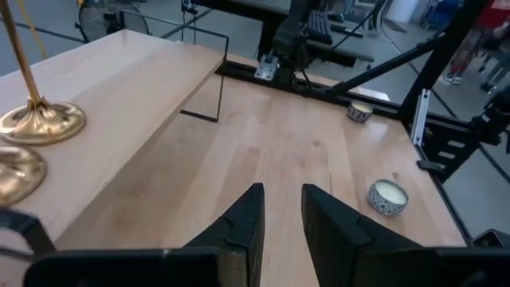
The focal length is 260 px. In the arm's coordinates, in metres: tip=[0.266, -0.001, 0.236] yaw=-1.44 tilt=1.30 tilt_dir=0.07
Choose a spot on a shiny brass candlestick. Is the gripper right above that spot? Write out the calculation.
Shiny brass candlestick: at (21, 163)
Going straight down, the gripper lands: below the picture
Gap right in the picture ~ -0.181 m
Gap up in the picture ~ 0.075 m
Picture right, in the arm's axes = (cos(yaw), sin(yaw)) = (cos(-1.44), sin(-1.44)) = (0.130, -0.991)
Picture up, in the arm's axes = (-sin(yaw), cos(yaw)) = (0.991, 0.130)
Move = gap right * picture right + gap up * picture up = -0.181 * (0.130, -0.991) + 0.075 * (0.991, 0.130) = (0.051, 0.189) m
Goal = tip + move = (0.266, -0.001) + (0.051, 0.189) = (0.317, 0.188) m
Distance to move = sqrt(0.051**2 + 0.189**2) = 0.196 m
Lined up (within 0.02 m)? 0.196 >= 0.02, so no
